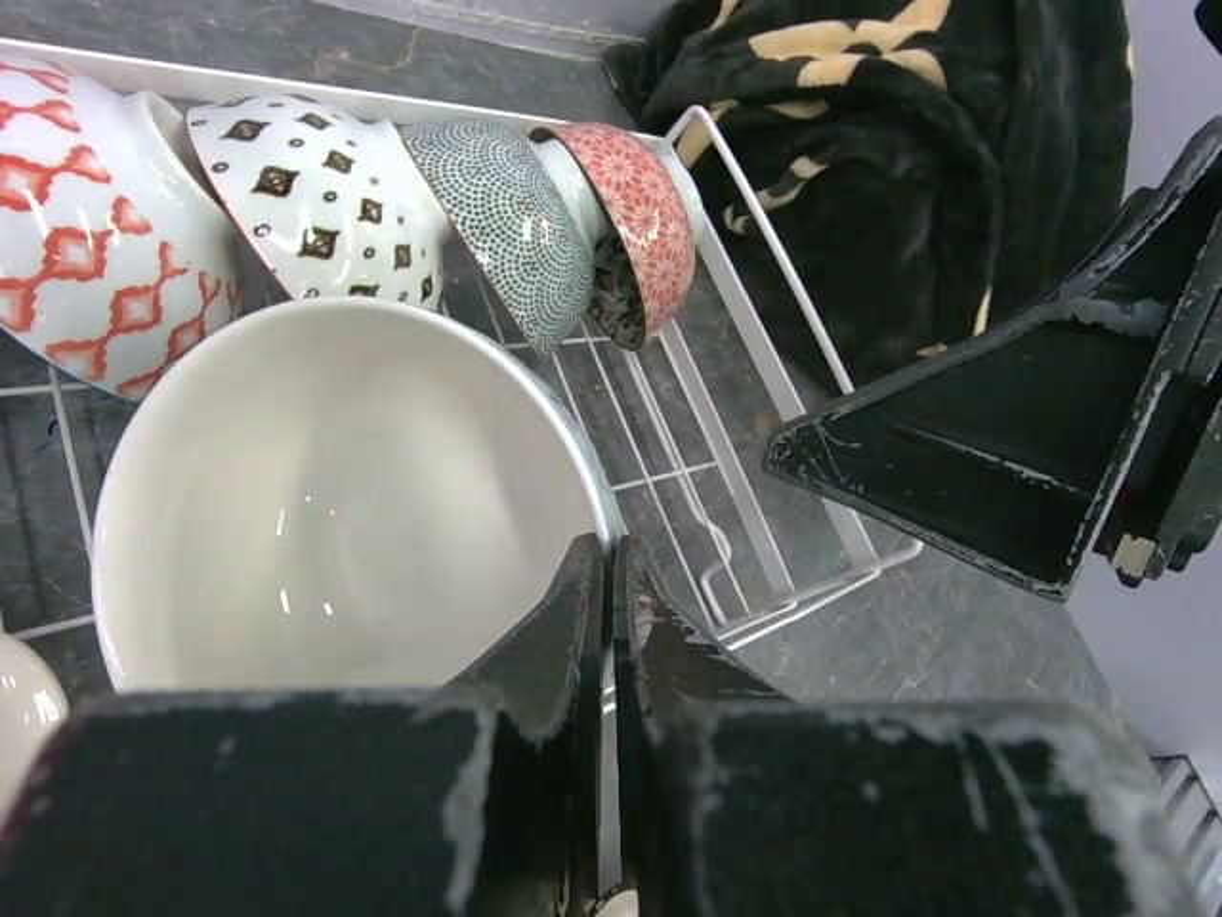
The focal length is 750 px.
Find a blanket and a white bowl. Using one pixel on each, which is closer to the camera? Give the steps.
Blanket: at (930, 148), depth ≈ 46.4 cm
White bowl: at (350, 491), depth ≈ 17.6 cm
Comparison: 17.6 < 46.4
Closer: white bowl
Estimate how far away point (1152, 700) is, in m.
0.638
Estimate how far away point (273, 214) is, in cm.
23.5
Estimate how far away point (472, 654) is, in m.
0.176
